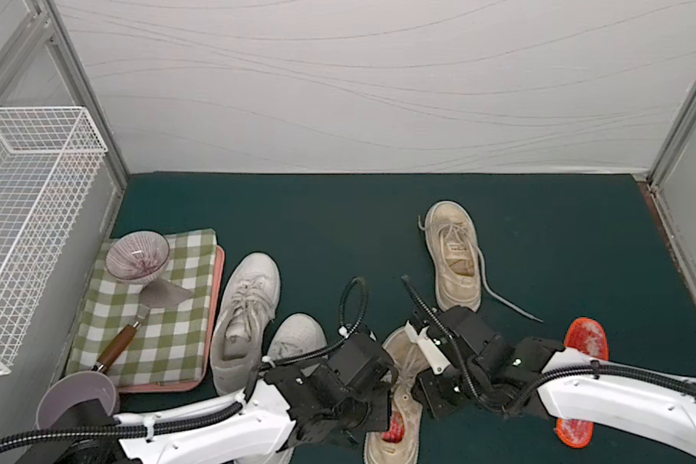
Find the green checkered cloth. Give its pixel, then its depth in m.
(172, 343), 0.976 m
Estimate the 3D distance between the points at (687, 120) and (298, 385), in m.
0.952
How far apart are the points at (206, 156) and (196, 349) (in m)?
0.462
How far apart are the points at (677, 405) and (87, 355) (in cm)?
88.6
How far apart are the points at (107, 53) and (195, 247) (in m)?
0.389
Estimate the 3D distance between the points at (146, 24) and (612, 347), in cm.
99.0
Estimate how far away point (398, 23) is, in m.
0.993
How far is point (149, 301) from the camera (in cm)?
100.9
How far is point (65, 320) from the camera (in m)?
1.033
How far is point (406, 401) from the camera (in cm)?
84.4
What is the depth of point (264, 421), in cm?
55.7
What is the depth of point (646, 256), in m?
1.115
